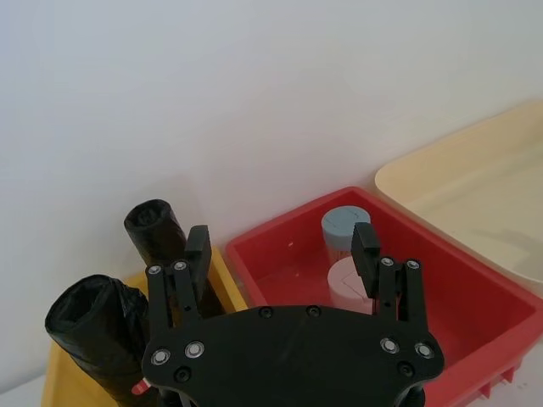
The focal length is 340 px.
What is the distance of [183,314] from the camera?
0.13 metres

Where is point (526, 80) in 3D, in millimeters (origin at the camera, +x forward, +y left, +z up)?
(474, -367, 177)

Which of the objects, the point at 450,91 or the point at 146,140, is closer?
the point at 146,140

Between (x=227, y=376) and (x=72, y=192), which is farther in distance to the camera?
(x=72, y=192)

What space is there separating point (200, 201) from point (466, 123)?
38.5 centimetres

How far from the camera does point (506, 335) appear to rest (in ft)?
0.74

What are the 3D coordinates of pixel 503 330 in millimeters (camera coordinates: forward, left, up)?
(264, -186, -101)

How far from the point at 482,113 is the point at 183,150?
1.374 feet

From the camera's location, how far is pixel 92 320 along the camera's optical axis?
19.3cm

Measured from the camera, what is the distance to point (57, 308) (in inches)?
8.16

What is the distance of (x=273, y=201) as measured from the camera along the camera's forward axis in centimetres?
40.0

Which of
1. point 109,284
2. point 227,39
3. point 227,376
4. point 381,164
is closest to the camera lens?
point 227,376

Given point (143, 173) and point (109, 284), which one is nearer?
point (109, 284)

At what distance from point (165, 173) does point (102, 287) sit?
0.15 m

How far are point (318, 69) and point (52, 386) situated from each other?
0.38m

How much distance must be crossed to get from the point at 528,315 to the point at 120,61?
0.38m

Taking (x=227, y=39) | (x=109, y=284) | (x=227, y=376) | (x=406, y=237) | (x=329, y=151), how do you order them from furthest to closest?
(x=329, y=151)
(x=406, y=237)
(x=227, y=39)
(x=109, y=284)
(x=227, y=376)

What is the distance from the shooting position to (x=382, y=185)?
424 mm

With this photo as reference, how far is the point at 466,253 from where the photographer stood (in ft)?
0.94

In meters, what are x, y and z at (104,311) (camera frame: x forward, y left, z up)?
(0.199, 0.100, -0.065)

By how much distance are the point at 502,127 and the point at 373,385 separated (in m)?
0.53

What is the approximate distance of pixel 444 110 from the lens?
443 millimetres

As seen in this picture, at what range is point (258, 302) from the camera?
0.30 metres
